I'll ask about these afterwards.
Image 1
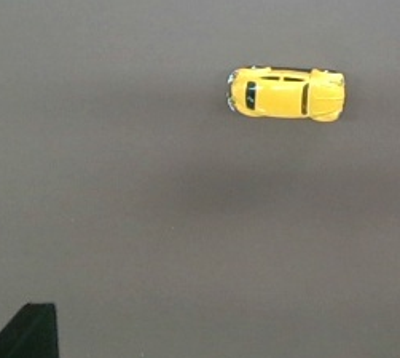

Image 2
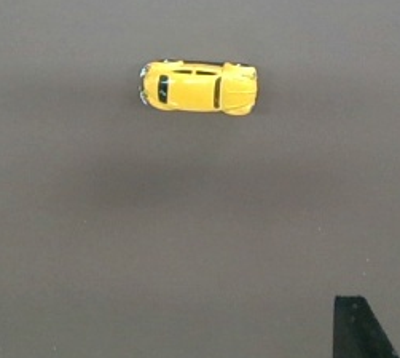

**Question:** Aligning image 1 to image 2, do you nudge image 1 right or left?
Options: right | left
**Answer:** left

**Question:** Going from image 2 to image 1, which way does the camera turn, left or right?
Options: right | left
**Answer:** left

